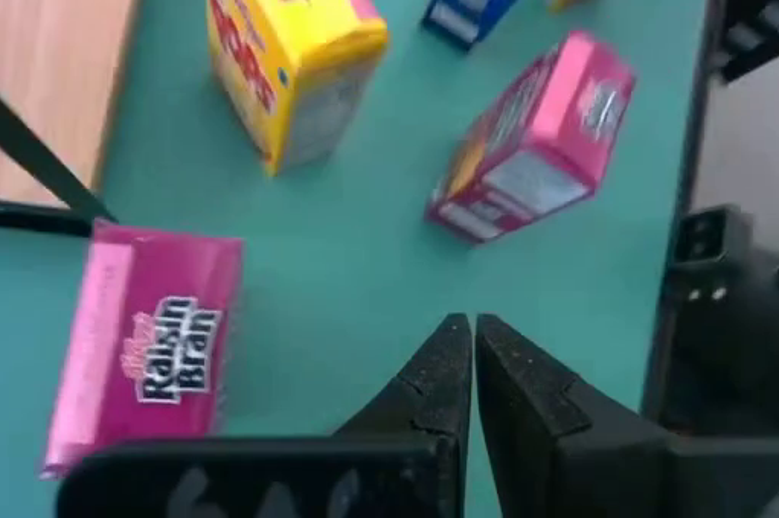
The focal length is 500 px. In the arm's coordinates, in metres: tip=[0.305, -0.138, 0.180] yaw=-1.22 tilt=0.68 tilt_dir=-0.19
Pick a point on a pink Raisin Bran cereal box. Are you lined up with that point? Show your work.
Pink Raisin Bran cereal box: pixel (160, 281)
Going straight down, the gripper lands at: (322, 350)
Gap right in the picture: about -0.070 m
Gap up in the picture: about 0.017 m
Picture right, in the arm's axes = (cos(yaw), sin(yaw)) = (cos(-1.22), sin(-1.22)) = (0.344, -0.939)
Picture up, in the arm's axes = (-sin(yaw), cos(yaw)) = (0.939, 0.344)
Move = gap right * picture right + gap up * picture up = -0.070 * (0.344, -0.939) + 0.017 * (0.939, 0.344) = (-0.008, 0.072) m
Target = tip + move = (0.305, -0.138) + (-0.008, 0.072) = (0.297, -0.066) m
Distance to move = sqrt((-0.008)^2 + 0.072^2) = 0.072 m
Lined up (within 0.02 m)? 0.072 >= 0.02, so no
